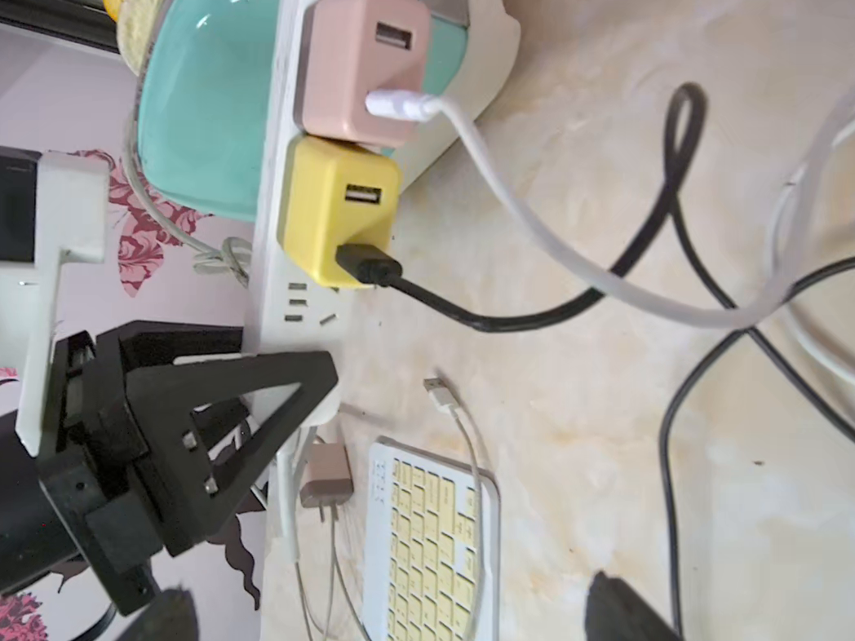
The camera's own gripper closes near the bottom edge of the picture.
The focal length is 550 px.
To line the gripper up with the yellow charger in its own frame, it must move 3.6 centimeters up.
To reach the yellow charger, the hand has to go left.
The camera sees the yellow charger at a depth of 16.9 centimeters.
